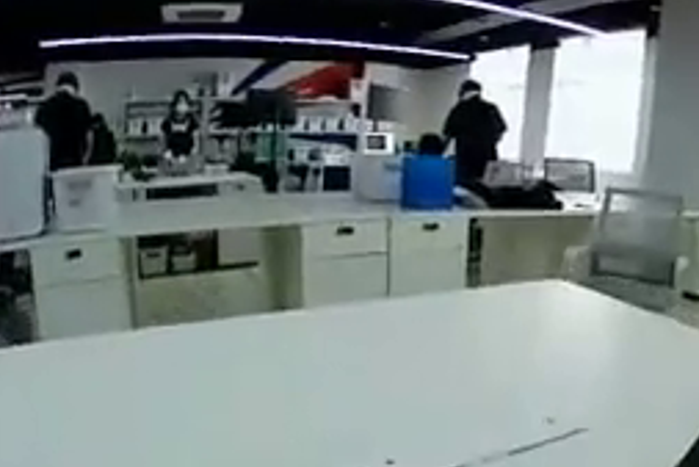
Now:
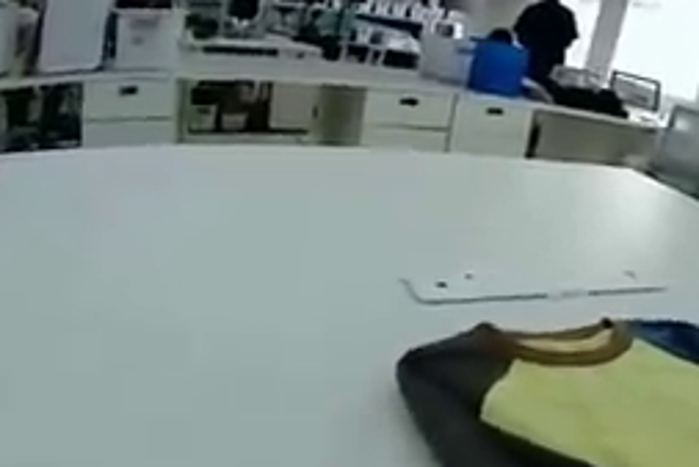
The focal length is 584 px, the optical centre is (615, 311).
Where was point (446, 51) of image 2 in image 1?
[376, 170]
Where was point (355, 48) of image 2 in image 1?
[295, 167]
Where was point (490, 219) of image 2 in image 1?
[413, 380]
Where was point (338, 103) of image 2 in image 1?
[278, 241]
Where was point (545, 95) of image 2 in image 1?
[478, 201]
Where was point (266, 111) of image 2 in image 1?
[215, 248]
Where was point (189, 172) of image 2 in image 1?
[131, 365]
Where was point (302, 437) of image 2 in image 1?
out of view
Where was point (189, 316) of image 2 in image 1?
out of view
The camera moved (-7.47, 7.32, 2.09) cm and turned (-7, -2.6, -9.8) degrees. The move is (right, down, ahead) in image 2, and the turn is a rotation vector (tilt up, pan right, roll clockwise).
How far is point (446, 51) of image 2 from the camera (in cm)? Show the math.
In image 1: (376, 170)
Lens distortion: too large to triangulate
Depth ≈ 263.7 cm
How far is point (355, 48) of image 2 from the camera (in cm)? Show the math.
In image 1: (295, 167)
Lens distortion: too large to triangulate
Depth ≈ 482.1 cm
